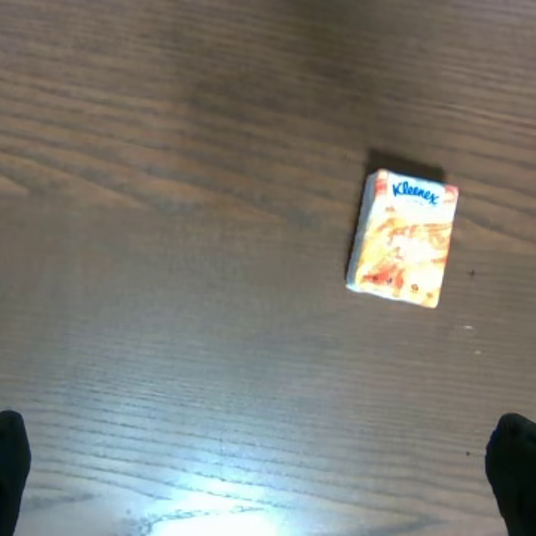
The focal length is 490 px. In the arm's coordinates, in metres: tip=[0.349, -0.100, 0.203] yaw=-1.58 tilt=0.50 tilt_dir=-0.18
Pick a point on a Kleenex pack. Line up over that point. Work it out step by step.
Kleenex pack: pixel (405, 237)
Spot straight below the gripper: (222, 335)
Offset right in the image ≈ 0.106 m
Offset up in the image ≈ 0.060 m
Image right, in the arm's axes = (cos(yaw), sin(yaw)) = (cos(-1.58), sin(-1.58)) = (-0.009, -1.000)
Image up, in the arm's axes = (-sin(yaw), cos(yaw)) = (1.000, -0.009)
Move = offset right × image right + offset up × image up = 0.106 × (-0.009, -1.000) + 0.060 × (1.000, -0.009) = (0.059, -0.107) m
Goal = tip + move = (0.349, -0.100) + (0.059, -0.107) = (0.408, -0.207) m
Length of the move = √(0.059² + (-0.107)²) = 0.122 m
Lined up before the move (within 0.02 m)? 0.122 ≥ 0.02, so no
